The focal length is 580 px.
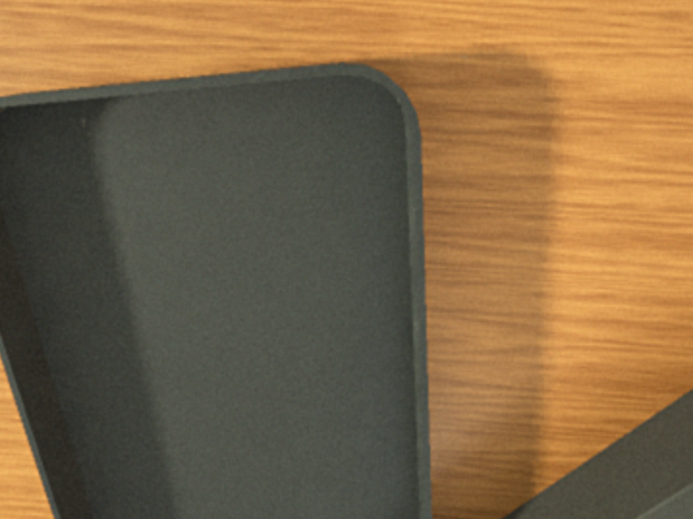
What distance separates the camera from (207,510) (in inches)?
9.86

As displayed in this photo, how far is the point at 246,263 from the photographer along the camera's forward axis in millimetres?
210

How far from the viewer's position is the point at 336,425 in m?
0.235

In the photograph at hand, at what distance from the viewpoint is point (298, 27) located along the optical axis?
186mm

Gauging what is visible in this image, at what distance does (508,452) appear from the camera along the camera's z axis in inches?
9.55

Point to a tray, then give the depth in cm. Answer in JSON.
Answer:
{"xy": [213, 332], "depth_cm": 22.0}

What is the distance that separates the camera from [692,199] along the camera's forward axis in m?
0.206

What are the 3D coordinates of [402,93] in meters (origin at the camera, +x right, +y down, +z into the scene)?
(0.016, -0.048, 0.169)

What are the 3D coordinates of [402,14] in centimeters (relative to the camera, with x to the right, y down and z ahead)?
(1.7, -7.7, 18.5)

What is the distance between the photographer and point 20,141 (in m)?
0.195

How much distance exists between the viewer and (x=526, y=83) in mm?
192
